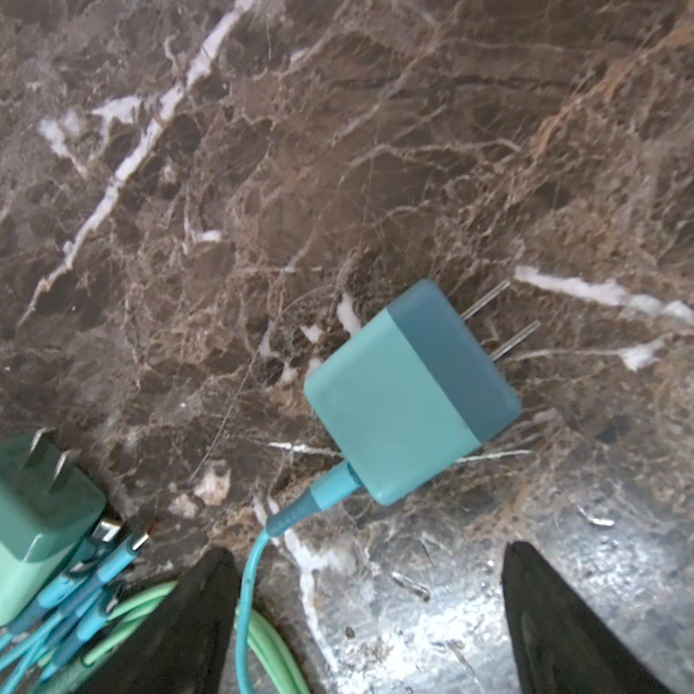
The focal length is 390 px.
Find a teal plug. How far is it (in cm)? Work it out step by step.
Position in the image: (412, 398)
Opposite edges: (338, 446), (478, 343)
Apparent size = √((478 - 338)² + (446 - 343)²) = 174 px
Actual size ≈ 4.5 cm
Distance = focal length × actual size / apparent size = 390 × 4.5 / 174 = 10.1 cm
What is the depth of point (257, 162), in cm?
13.1
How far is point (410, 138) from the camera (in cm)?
12.2
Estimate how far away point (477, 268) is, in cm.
12.0
